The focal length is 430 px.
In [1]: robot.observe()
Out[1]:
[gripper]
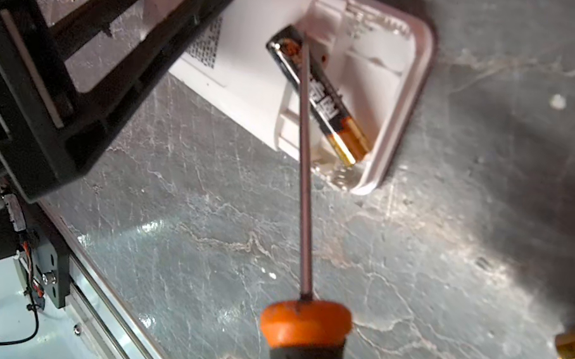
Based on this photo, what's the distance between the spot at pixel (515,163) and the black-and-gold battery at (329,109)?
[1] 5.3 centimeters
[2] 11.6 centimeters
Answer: [1]
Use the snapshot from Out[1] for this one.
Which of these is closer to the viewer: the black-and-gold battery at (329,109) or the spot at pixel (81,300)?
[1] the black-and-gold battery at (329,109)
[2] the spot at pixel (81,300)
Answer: [1]
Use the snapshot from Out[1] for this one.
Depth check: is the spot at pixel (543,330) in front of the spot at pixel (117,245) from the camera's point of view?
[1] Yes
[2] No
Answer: [1]
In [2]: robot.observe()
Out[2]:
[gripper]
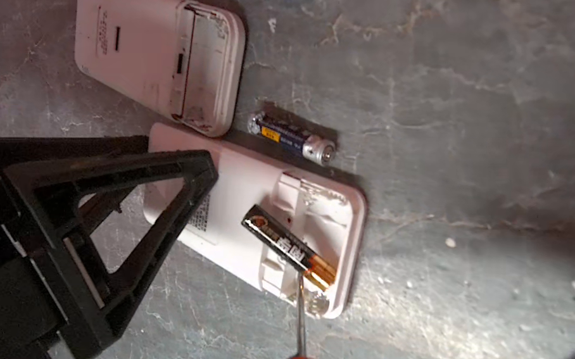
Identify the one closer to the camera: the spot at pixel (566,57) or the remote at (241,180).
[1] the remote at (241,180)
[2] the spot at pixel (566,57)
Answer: [2]
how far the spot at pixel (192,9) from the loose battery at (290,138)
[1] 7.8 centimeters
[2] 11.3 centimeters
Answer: [1]
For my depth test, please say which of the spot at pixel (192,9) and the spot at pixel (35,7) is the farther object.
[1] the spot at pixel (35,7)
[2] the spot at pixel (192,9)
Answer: [1]
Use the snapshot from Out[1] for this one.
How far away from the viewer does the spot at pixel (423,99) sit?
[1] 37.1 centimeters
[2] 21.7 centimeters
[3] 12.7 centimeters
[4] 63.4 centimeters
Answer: [3]
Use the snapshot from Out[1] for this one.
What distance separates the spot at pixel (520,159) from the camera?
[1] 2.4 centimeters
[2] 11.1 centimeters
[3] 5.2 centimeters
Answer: [2]
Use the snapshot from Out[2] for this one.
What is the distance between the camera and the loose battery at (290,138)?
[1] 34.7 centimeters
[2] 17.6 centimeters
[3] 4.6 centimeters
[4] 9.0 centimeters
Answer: [2]
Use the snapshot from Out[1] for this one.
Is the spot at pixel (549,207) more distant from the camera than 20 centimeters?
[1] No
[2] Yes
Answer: [1]
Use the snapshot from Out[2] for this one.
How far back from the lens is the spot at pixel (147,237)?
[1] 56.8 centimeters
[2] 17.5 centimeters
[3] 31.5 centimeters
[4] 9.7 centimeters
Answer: [2]
